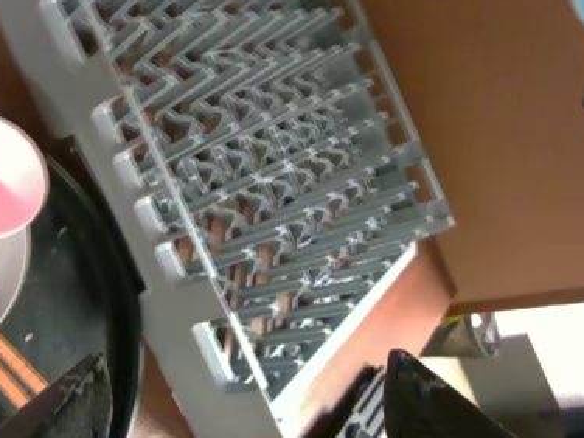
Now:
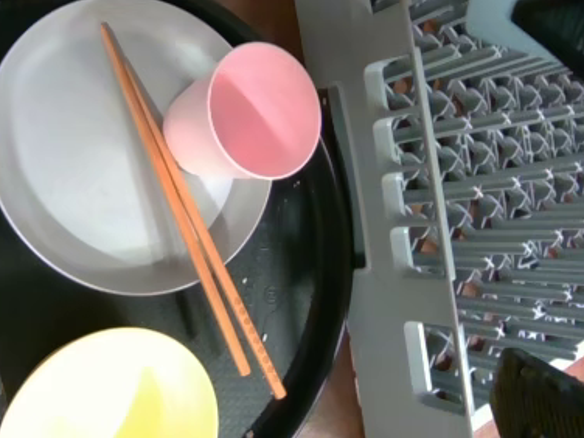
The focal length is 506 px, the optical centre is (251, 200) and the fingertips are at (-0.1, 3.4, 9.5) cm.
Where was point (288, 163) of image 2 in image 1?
[21, 217]
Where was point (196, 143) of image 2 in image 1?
out of view
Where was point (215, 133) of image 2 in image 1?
out of view
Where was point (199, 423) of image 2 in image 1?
out of view
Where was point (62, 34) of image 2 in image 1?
out of view
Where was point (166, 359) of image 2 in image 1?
out of view
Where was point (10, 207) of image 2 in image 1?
out of view
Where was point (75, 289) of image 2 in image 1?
out of view
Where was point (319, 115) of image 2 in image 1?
[41, 165]
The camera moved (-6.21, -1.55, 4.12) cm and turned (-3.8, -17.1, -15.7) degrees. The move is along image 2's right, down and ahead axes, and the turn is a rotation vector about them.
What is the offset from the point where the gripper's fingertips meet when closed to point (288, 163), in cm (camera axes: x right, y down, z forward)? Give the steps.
Match in image 1: (21, 217)
Lens distortion: small
Corrected for the turn = (21, 217) rotated by (3.8, 17.1, 15.7) degrees = (192, 145)
Disparity in x = 192 − 288 = -96 px
Pixels from centre = 192 − 251 = -59 px
Depth = (focal length × move right − pixels from centre × move ahead) / disparity = (506 × (-6.21) − (-59) × 4.12) / (-96) = (-3142.26 − (-243.08)) / (-96) = -2899.18 / (-96) = 30.2 cm
Right of the camera = (x − centre x) × depth / focal length = (288 − 251) × 30.2 / 506 = 2.2 cm
Down from the camera = (y − centre y) × depth / focal length = (163 − 200) × 30.2 / 506 = -2.2 cm
From the fingertips = (right, down, depth) − fingertips = (2.2, -2.2, 30.2) − (-0.1, 3.4, 9.5) = (2.3, -5.6, 20.7) cm
Between the fingers? no
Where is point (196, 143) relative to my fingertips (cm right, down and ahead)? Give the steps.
Match in image 1: out of view, so can't triangulate
Depth ≈ 28.9 cm
Right of the camera = (x − centre x) × depth / focal length = (196 − 251) × 28.9 / 506 = -3.1 cm
Down from the camera = (y − centre y) × depth / focal length = (143 − 200) × 28.9 / 506 = -3.3 cm
From the fingertips = (right, down, depth) − fingertips = (-3.1, -3.3, 28.9) − (-0.1, 3.4, 9.5) = (-3.0, -6.7, 19.4) cm
Between the fingers? no
